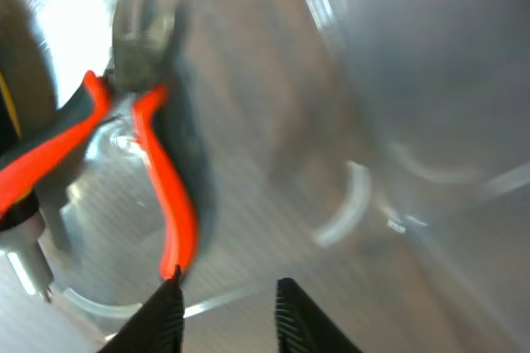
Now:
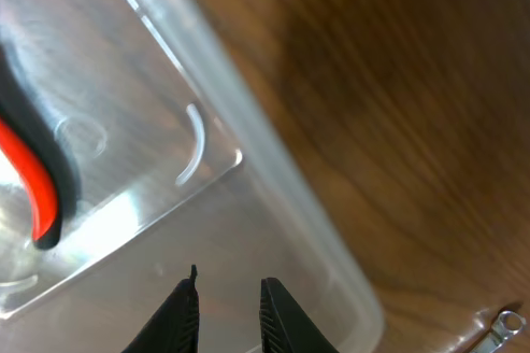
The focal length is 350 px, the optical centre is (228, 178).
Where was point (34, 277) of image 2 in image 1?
hidden
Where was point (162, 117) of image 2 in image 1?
[324, 169]
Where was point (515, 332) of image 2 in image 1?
out of view
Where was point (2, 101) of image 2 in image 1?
[169, 135]
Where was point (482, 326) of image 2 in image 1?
out of view
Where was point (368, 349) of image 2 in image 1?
out of view
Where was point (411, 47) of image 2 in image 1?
out of view
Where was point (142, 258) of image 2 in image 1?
[258, 304]
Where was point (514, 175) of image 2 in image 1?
out of view
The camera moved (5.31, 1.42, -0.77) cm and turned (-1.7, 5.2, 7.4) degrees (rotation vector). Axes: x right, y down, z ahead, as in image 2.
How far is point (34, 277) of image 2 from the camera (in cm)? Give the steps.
In image 1: hidden, so can't triangulate
Estimated depth ≈ 18.1 cm
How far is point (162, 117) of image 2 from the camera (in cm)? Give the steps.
In image 1: (324, 169)
Lens distortion: small
Without the rotation = (324, 169) rotated by (1.7, -5.2, -7.4) degrees = (288, 149)
Disparity in x = 288 - 162 = 126 px
Pixels from centre = 288 - 228 = 60 px
Depth = (focal length * move right - pixels from centre * move ahead) / disparity = (350 * 5.31 - 60 * (-0.77)) / 126 = (1858.5 - (-46.2)) / 126 = 1904.7 / 126 = 15.1 cm
